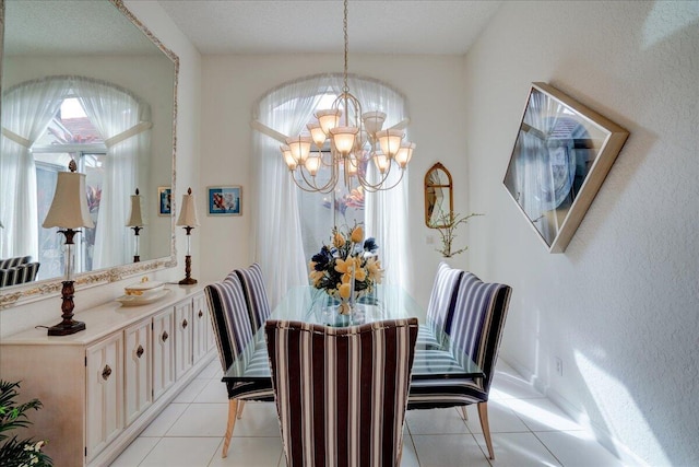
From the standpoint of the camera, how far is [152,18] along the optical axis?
2.99 metres

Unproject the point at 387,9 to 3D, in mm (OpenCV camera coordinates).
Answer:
(344, -2042, 3164)

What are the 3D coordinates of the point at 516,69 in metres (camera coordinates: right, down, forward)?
(1.40, -1.38, 2.92)

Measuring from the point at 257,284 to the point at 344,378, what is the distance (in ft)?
5.16

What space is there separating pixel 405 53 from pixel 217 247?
309cm

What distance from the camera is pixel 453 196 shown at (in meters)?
4.00

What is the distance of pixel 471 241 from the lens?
3.92m

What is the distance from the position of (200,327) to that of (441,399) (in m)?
2.15

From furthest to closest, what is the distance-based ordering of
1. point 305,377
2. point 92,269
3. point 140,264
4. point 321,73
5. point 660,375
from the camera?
point 321,73, point 140,264, point 92,269, point 660,375, point 305,377

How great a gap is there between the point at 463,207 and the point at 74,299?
3.60 m

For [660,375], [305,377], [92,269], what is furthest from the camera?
[92,269]

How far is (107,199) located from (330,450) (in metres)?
2.19

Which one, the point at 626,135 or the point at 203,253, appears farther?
the point at 203,253

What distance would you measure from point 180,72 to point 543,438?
426 cm

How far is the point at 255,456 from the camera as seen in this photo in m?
1.93

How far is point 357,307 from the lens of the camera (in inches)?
90.5

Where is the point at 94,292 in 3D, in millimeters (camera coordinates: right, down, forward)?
(-1687, 390, 2295)

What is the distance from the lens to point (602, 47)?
1.95 m

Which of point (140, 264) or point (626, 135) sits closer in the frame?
point (626, 135)

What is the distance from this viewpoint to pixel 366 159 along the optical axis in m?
3.56

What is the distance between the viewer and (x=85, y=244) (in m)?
2.20

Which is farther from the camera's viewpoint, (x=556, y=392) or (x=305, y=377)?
(x=556, y=392)

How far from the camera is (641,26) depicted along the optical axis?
1689 millimetres
